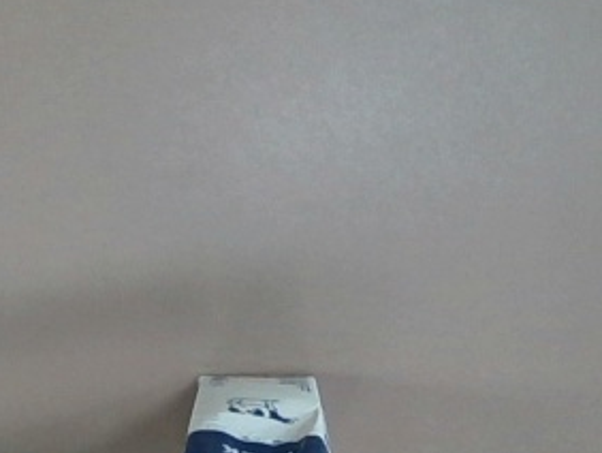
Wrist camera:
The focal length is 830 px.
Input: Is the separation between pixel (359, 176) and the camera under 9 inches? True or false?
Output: false
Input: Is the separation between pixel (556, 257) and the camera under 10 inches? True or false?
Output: false
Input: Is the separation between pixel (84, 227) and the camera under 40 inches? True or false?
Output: true
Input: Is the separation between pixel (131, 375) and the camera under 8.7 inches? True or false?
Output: false
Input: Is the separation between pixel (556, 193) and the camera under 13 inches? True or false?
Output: false
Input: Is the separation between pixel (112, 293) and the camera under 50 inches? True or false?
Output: true
